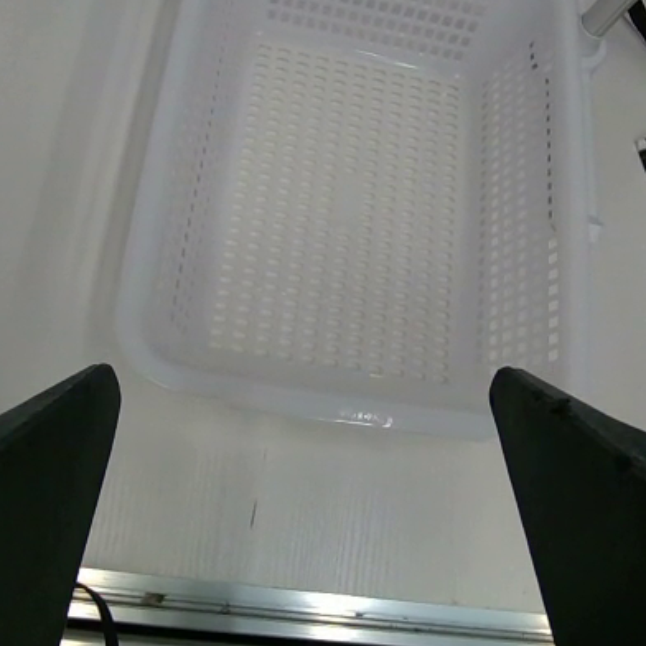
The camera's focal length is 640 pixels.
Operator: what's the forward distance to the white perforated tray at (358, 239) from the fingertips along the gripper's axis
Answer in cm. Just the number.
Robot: 25.7
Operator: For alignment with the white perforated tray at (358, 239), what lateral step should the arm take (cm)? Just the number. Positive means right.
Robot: +2.9
